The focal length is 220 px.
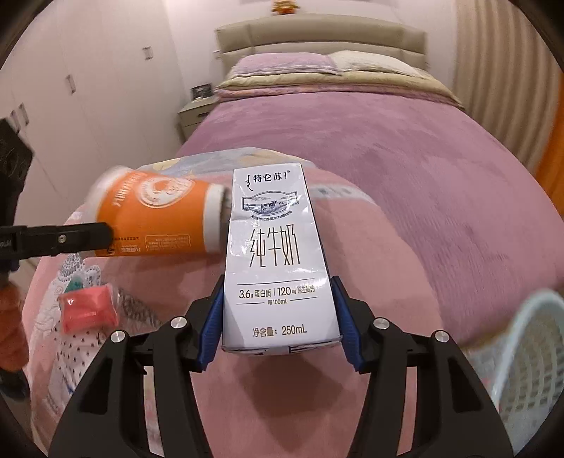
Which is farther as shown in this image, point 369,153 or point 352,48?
point 352,48

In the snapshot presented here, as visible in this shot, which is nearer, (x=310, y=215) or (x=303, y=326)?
(x=303, y=326)

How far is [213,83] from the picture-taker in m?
1.718

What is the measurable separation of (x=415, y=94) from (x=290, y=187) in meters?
1.528

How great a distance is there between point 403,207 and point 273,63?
1.289 metres

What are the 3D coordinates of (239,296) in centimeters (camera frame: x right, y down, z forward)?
(-2.0, 3.1, 9.8)

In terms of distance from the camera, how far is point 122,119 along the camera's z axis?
1.004m

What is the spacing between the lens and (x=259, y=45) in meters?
1.307

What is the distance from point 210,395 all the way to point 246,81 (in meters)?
1.433

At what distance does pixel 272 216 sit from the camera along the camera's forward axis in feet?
0.424

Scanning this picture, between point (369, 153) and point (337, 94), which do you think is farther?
point (337, 94)

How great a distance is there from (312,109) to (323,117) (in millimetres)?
137

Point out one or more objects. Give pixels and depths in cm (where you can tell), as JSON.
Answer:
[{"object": "patterned blanket", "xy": [63, 353]}, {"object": "red wrapper", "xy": [88, 309]}, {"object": "bed", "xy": [423, 183], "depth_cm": 47.9}]

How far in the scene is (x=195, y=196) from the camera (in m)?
0.133

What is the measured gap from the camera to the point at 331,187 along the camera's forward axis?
0.199 metres

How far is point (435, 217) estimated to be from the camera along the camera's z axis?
40.2cm

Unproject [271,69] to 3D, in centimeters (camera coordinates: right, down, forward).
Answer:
(-6.0, -101.5, 110.7)

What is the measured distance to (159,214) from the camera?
4.75 inches
